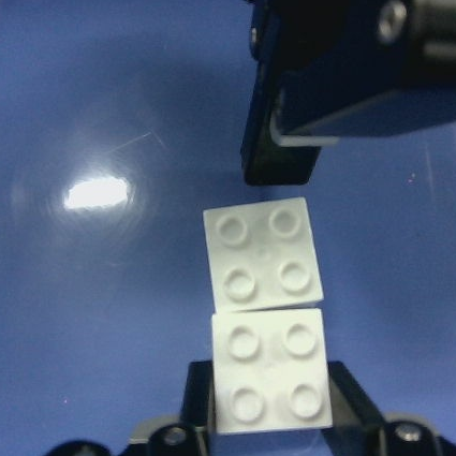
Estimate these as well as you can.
### According to the camera on the gripper, do we move up or down to point at the block seen at <270, 381>?
up

